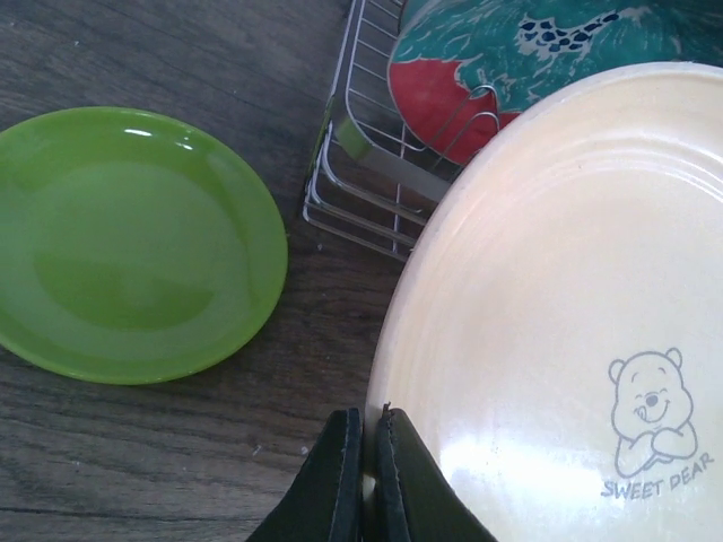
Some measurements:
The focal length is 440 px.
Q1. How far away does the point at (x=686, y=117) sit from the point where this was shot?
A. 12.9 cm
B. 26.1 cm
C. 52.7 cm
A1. A.

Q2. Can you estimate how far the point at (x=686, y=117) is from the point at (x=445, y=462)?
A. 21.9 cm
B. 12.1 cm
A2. B.

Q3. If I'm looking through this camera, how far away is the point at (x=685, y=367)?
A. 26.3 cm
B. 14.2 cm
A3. B.

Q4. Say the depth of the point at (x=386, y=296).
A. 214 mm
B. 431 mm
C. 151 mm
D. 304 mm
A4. D.

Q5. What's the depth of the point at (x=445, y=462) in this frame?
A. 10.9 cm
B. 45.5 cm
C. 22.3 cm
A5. A.

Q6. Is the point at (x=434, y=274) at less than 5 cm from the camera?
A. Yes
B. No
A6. B.

